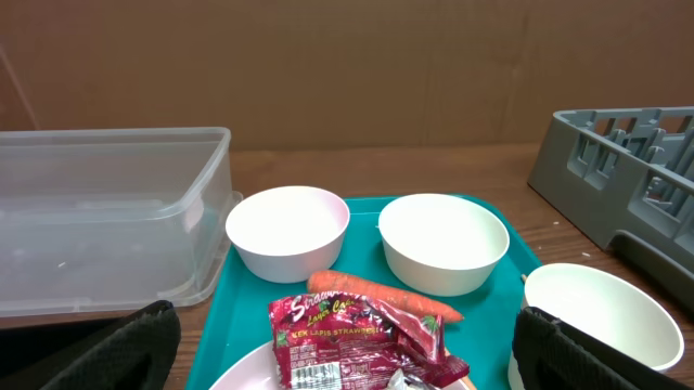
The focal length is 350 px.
Prompt: Which way should the teal tray at (x=236, y=326) slide to reach the nearer side edge of the photo, left or right?
Response: left

Prompt: If the camera had to dodge the teal tray at (x=236, y=326), which way should it dodge, left or right?
Response: right

